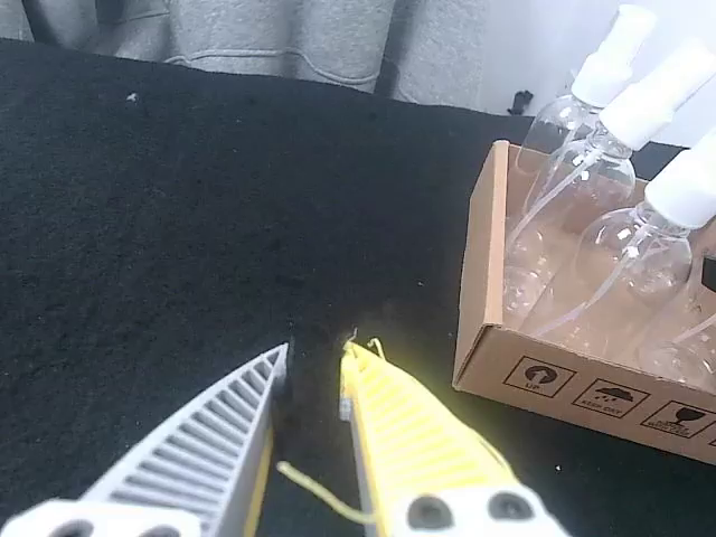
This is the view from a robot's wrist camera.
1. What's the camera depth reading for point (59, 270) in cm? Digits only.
26.4
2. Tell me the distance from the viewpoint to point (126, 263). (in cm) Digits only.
27.3
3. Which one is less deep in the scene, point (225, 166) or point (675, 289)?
point (675, 289)
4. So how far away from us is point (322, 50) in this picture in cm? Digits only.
56.5
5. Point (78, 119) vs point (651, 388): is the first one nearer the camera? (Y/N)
N
